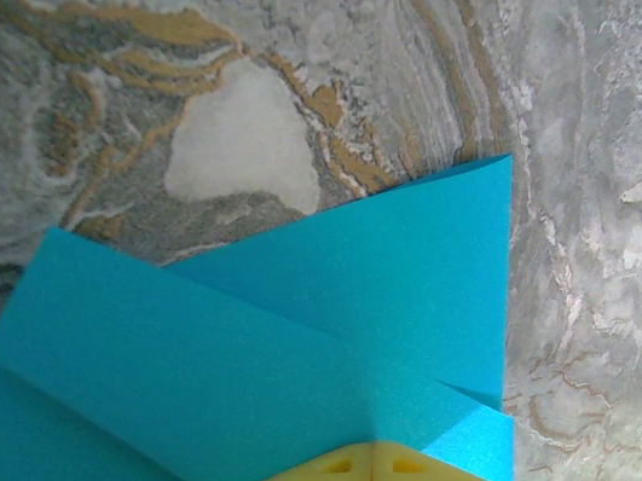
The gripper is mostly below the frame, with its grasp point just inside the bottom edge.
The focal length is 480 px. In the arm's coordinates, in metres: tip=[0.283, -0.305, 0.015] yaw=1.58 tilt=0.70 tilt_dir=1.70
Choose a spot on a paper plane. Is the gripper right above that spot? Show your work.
Paper plane: pixel (271, 352)
Spot straight below the gripper: (363, 466)
Offset right in the picture ≈ -0.019 m
Offset up in the picture ≈ 0.033 m
Picture right, in the arm's axes = (cos(yaw), sin(yaw)) = (cos(1.58), sin(1.58)) = (-0.009, 1.000)
Picture up, in the arm's axes = (-sin(yaw), cos(yaw)) = (-1.000, -0.009)
Move = offset right × picture right + offset up × picture up = -0.019 × (-0.009, 1.000) + 0.033 × (-1.000, -0.009) = (-0.033, -0.019) m
Goal = tip + move = (0.283, -0.305) + (-0.033, -0.019) = (0.250, -0.324) m
Distance to move = √((-0.033)² + (-0.019)²) = 0.038 m
Lined up (within 0.02 m)? 0.038 ≥ 0.02, so no
